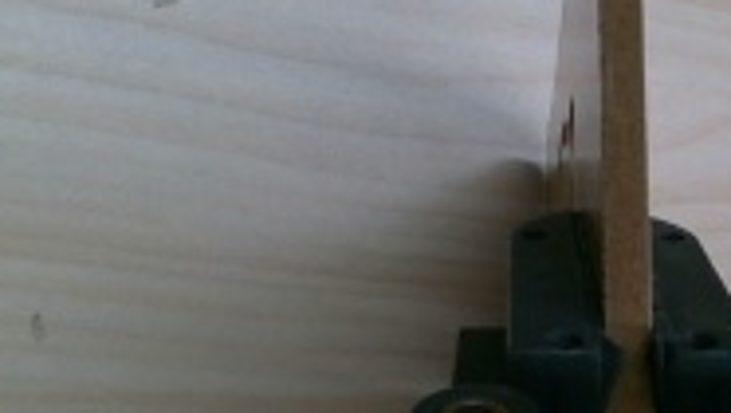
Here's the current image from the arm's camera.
the board near (595, 9) range from camera: 8.7 centimeters
distance camera to point (233, 88): 20.2 centimeters
depth reading for point (343, 139): 20.5 centimeters
distance from camera to point (359, 281): 19.9 centimeters
measured depth of point (666, 60): 23.0 centimeters
lens-to-point (92, 108) distance: 19.5 centimeters
point (233, 88) to the board near (595, 9) dist: 12.7 centimeters
point (288, 37) camera depth: 20.8 centimeters
